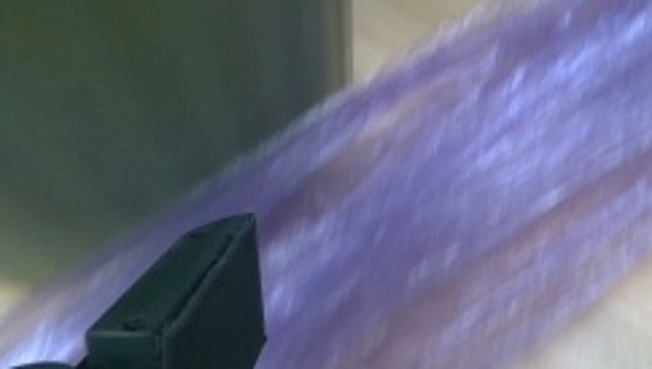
**Question:** How far back from the lens is the spot at pixel (505, 335) (centimeters)?
**Answer:** approximately 15.8 centimeters

**Question:** Depth-wise, how much farther is the spot at pixel (418, 316) than the spot at pixel (222, 254) (centimeters)?
**Answer:** approximately 7.2 centimeters

**Question:** What's the camera depth reading for the spot at pixel (585, 348) (centimeters)?
**Answer:** approximately 15.2 centimeters

**Question:** Guess how far the spot at pixel (526, 346) is from the lens. Report lengths in centimeters.
**Answer:** approximately 15.5 centimeters

**Question:** How far back from the lens is the spot at pixel (392, 289) (centimeters)?
**Answer:** approximately 15.9 centimeters

